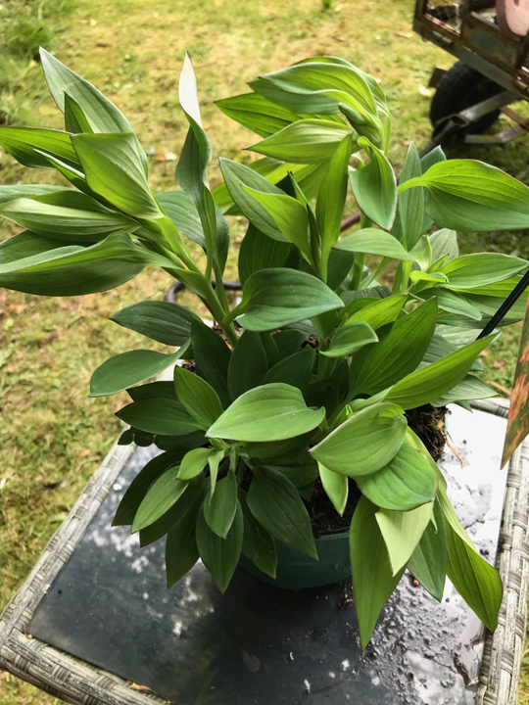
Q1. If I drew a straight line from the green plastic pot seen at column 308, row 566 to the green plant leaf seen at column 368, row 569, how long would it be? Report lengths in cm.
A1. 22.0

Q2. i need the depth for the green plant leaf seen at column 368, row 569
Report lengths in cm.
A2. 66.3

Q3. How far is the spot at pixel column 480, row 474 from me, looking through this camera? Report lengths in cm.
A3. 103.3

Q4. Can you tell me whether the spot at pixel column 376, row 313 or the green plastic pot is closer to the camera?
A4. spot at pixel column 376, row 313

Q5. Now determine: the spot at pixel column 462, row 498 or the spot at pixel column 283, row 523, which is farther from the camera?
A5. spot at pixel column 462, row 498

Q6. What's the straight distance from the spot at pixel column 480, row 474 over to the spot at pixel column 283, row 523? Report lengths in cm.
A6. 38.5

